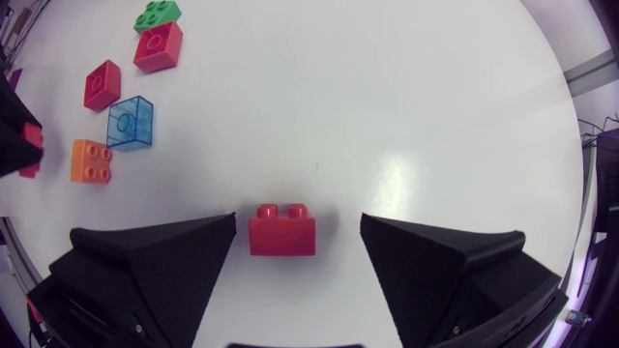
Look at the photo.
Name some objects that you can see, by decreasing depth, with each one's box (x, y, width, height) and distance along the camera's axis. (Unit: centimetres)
green toy brick: [133, 1, 49, 33], 11.9 cm
translucent blue toy brick: [106, 96, 48, 56], 11.1 cm

